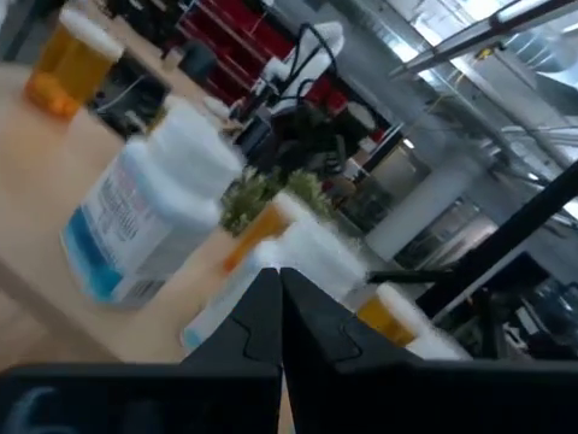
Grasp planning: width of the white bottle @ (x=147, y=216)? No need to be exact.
Something like 0.05 meters.
